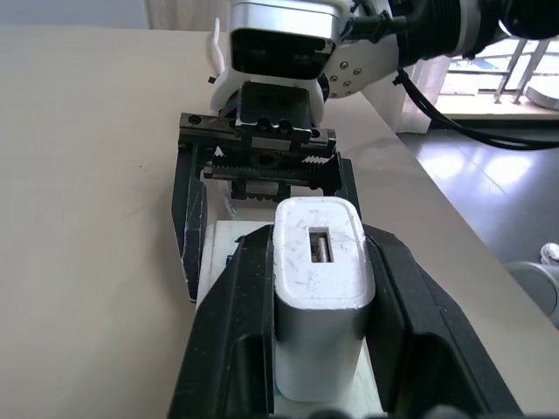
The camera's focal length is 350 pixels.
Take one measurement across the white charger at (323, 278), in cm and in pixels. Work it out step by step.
Physical span ≈ 5.8 cm
Opposite edges: (323, 196), (325, 400)
Apparent span = √((325 - 323)² + (400 - 196)²) = 204 px
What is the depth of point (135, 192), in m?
0.218
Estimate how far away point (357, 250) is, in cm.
8.3
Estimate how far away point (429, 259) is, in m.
0.194
